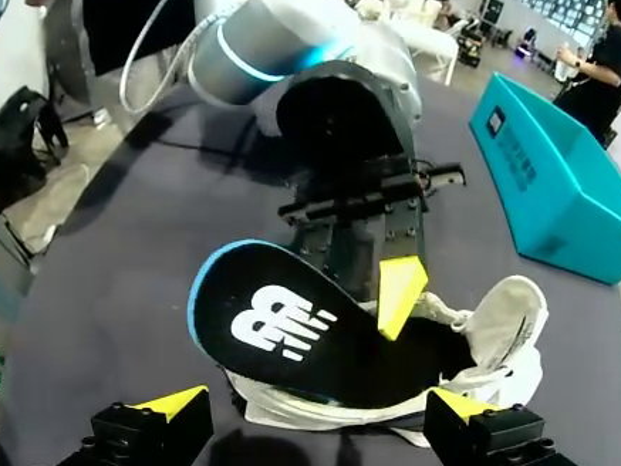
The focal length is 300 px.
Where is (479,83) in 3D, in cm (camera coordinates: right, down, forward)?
(201.9, -195.4, 294.5)

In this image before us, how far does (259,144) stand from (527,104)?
57.5 cm

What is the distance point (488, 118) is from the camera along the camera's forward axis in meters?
0.483

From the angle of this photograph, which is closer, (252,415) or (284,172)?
(252,415)

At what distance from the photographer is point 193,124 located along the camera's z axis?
0.458 metres

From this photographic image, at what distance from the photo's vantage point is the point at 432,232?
356 mm

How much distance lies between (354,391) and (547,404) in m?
0.291

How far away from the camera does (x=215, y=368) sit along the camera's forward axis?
0.235m

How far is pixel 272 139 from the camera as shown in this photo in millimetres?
437

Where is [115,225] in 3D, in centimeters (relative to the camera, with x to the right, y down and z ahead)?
(-24.4, -2.0, 32.1)

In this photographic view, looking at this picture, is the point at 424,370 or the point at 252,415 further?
the point at 252,415

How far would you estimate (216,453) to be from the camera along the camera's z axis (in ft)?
0.617

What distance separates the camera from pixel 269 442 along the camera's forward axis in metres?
0.200

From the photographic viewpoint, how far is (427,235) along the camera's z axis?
35.2 cm

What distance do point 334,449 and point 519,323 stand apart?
0.584ft

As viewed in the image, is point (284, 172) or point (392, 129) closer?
point (392, 129)

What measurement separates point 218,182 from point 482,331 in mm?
337

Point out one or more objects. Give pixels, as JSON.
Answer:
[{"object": "blue underside", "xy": [270, 324]}]
